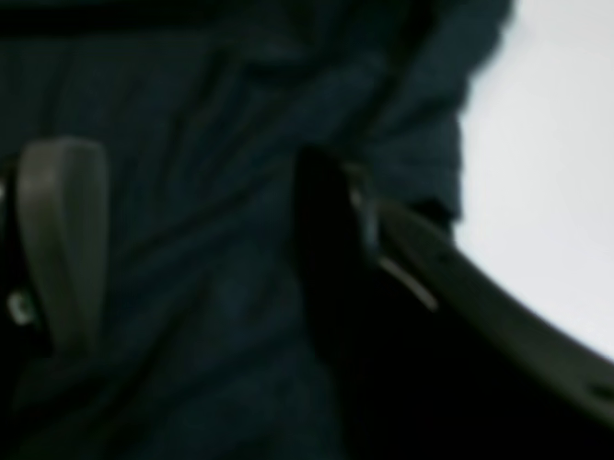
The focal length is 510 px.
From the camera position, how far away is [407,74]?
0.615 feet

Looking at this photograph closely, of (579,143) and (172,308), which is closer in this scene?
(172,308)

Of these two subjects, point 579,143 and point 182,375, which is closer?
point 182,375

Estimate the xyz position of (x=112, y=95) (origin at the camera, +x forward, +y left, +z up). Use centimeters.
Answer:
(16.7, 6.8, 4.8)

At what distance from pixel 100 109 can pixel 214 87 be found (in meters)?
0.040

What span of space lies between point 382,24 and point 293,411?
0.138m

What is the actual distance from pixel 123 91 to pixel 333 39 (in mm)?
78

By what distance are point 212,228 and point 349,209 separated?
0.083 metres

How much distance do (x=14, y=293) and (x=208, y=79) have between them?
0.116m

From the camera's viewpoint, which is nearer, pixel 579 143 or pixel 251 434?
pixel 251 434

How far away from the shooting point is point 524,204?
0.210 meters

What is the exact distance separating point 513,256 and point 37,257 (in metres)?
0.175

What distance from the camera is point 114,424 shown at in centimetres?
14.2

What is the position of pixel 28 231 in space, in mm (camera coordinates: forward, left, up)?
(73, 44, 0)

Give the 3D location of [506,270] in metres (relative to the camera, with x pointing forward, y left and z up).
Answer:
(0.204, -0.070, -0.015)

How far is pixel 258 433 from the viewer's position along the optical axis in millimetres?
150

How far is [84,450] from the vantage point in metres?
0.138

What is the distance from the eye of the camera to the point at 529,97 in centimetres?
22.0

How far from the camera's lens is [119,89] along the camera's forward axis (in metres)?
0.168

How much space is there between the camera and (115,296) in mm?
150

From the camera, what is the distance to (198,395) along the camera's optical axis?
0.148 meters
